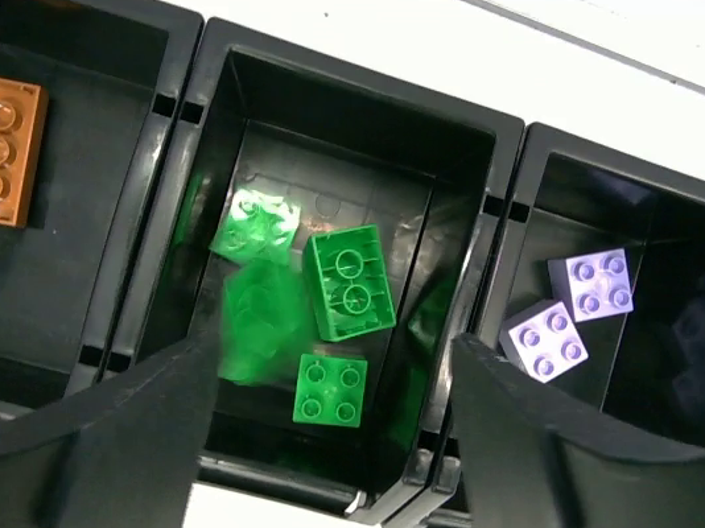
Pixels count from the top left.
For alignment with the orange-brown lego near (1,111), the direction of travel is left.
